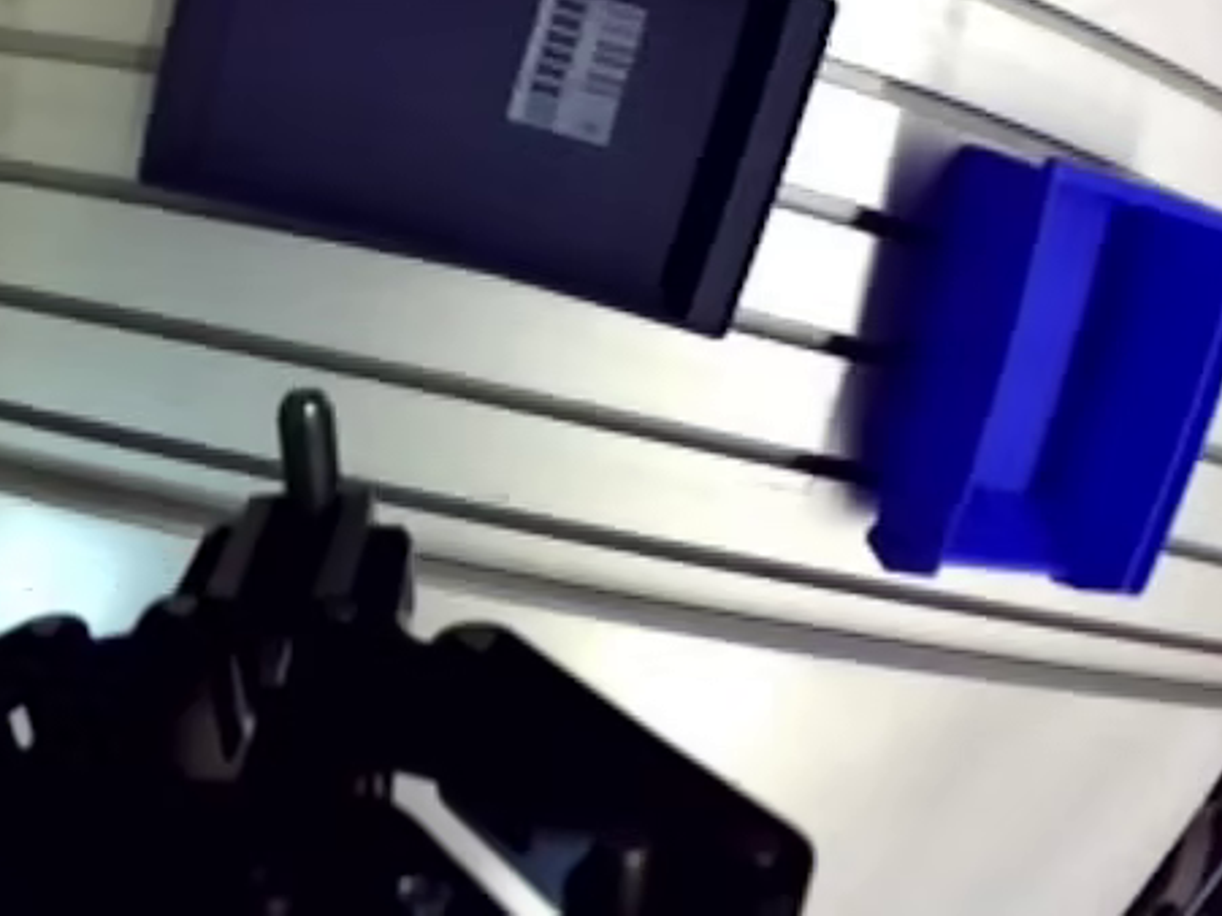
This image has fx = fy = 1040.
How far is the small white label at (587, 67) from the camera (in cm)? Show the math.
Actual size ≈ 3.5 cm
Endpoints: (527, 49), (626, 79)
Apparent size = sqrt((626 - 527)^2 + (79 - 49)^2) = 103 px
Depth = focal length * actual size / apparent size = 1040 * 3.5 / 103 = 35.3 cm
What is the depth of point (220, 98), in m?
0.342
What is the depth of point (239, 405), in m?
0.394
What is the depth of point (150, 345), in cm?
38.3
